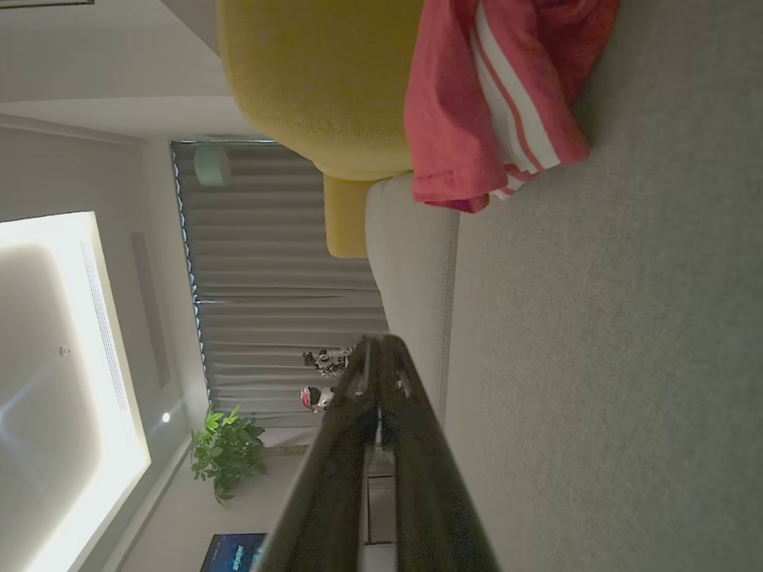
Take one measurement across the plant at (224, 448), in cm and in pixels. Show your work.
Physical size ≈ 64.9 cm
Endpoints: (204, 422), (247, 476)
Size in the image = sqrt((247 - 204)^2 + (476 - 422)^2) = 69 px
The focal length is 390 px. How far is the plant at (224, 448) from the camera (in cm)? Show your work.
Depth = focal length * physical size / size in the image = 390 * 64.9 / 69 = 366.8 cm
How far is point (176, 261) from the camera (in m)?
3.776
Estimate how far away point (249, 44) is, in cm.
49.2
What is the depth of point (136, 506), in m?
3.316
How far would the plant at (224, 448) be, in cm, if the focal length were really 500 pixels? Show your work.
Depth = focal length * physical size / size in the image = 500 * 64.9 / 69 = 470.3 cm
